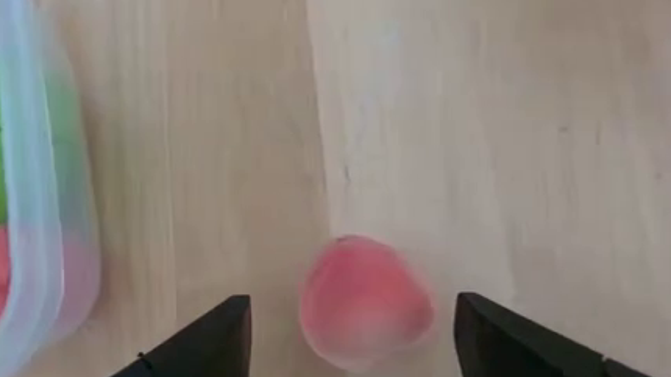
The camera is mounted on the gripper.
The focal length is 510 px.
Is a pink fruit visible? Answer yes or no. Yes
